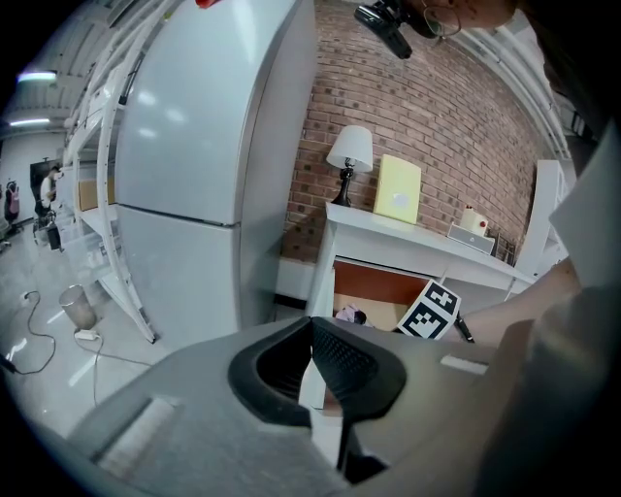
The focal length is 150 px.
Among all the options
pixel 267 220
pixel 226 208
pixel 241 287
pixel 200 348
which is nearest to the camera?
pixel 200 348

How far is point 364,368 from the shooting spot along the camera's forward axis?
5.8cm

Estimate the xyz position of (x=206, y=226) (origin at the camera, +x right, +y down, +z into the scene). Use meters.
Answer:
(-0.197, -0.038, 0.241)

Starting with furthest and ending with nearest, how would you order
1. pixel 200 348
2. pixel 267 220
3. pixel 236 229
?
pixel 267 220
pixel 236 229
pixel 200 348

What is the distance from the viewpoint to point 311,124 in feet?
2.171

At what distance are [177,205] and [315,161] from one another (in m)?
0.696

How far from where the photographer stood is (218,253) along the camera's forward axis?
0.855ft

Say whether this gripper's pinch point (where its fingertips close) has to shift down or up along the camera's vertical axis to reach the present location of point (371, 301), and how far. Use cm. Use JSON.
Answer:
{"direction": "down", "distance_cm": 11.5}

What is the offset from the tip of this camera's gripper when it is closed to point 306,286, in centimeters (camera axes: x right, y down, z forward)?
(-3.9, 21.6, 85.0)

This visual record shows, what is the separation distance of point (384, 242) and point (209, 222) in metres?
0.339

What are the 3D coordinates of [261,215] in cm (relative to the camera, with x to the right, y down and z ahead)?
(-14.1, -8.8, 40.2)

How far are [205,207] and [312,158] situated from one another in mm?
674

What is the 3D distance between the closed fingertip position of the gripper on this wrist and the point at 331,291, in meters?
0.198

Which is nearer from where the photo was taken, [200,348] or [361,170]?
[200,348]

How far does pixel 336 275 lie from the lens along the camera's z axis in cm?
36.4

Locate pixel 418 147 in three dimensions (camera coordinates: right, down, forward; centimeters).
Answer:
(62.7, -58.0, 64.0)

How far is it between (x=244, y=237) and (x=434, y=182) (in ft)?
3.441

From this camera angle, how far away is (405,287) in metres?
0.368

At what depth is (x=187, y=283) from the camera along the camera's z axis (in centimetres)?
28.9

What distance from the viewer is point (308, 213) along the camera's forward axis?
82.9 cm

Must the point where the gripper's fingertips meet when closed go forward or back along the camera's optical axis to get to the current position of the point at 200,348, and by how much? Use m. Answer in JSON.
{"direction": "back", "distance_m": 0.055}

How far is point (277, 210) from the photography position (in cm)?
57.2

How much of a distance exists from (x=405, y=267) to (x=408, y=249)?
0.161 feet

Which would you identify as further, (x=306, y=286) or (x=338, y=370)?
(x=306, y=286)

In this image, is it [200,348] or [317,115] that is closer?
[200,348]

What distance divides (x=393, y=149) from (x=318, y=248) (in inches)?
28.63

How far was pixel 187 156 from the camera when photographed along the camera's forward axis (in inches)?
7.72
